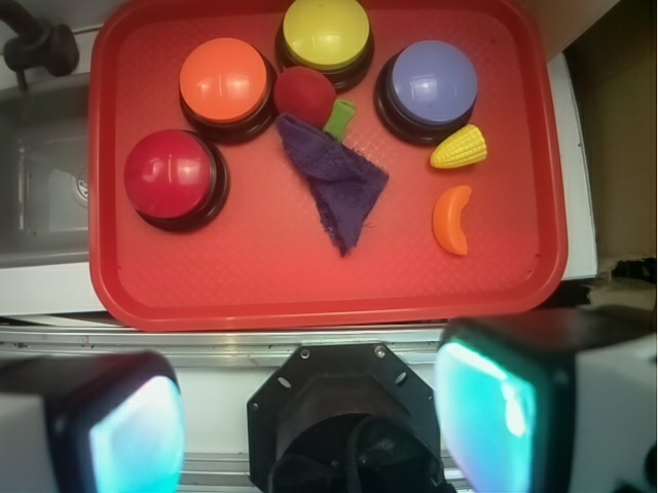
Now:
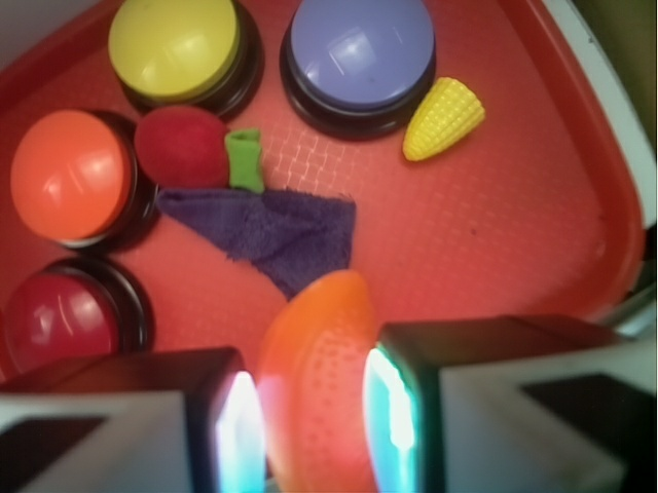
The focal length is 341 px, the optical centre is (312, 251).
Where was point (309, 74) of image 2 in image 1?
[396, 88]
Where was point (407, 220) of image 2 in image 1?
[415, 202]
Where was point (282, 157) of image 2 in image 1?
[355, 131]
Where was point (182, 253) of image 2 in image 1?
[266, 162]
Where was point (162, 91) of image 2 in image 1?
[305, 58]
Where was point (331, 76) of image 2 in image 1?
[407, 95]
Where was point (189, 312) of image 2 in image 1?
[253, 201]
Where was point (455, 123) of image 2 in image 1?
[467, 153]
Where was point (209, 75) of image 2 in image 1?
[337, 62]
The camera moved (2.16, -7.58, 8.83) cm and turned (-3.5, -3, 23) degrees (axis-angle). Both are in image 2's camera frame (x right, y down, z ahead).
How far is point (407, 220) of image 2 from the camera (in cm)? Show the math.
Match in image 1: (415, 202)
Lens distortion: small
Corrected for the turn = (415, 202) rotated by (3.5, 3, -23) degrees = (403, 139)
Disparity in y = 139 - 220 = -81 px
Pixels from centre = 139 - 251 = -112 px
Depth = (focal length * move down - pixels from centre * move ahead) / disparity = (341 * (-7.58) - (-112) * 8.83) / (-81) = (-2584.78 - (-988.96)) / (-81) = -1595.82 / (-81) = 19.7 cm
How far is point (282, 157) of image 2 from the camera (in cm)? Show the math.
Match in image 1: (355, 131)
Lens distortion: small
Corrected for the turn = (355, 131) rotated by (3.5, 3, -23) degrees = (318, 96)
Disparity in y = 96 - 157 = -61 px
Pixels from centre = 96 - 251 = -155 px
Depth = (focal length * move down - pixels from centre * move ahead) / disparity = (341 * (-7.58) - (-155) * 8.83) / (-61) = (-2584.78 - (-1368.65)) / (-61) = -1216.13 / (-61) = 19.9 cm
